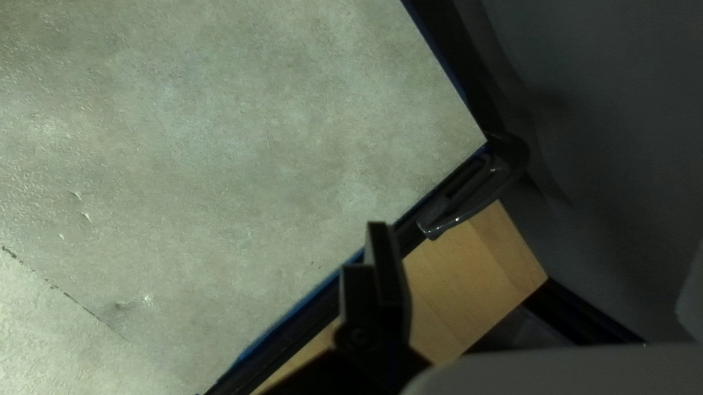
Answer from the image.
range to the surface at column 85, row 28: 0.312 m.
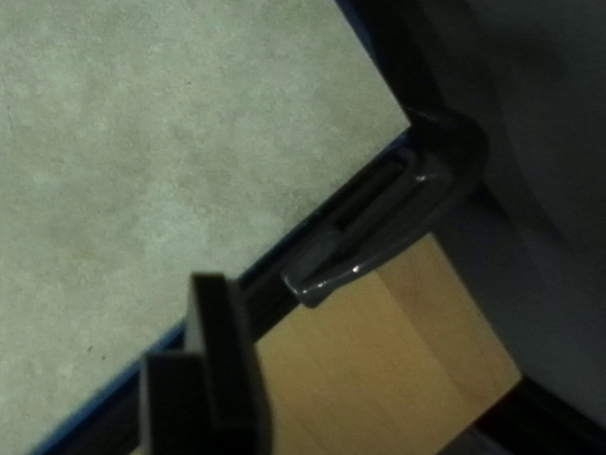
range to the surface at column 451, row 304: 0.490 m.
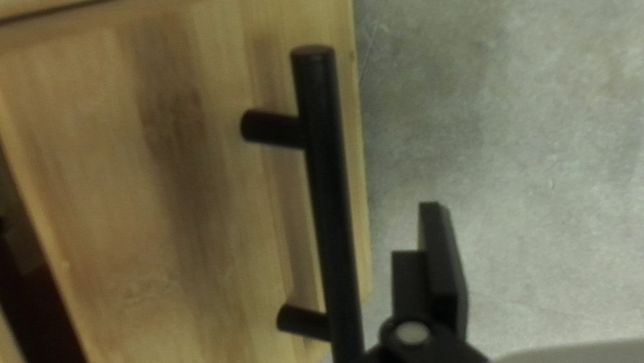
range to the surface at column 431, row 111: 0.247 m.
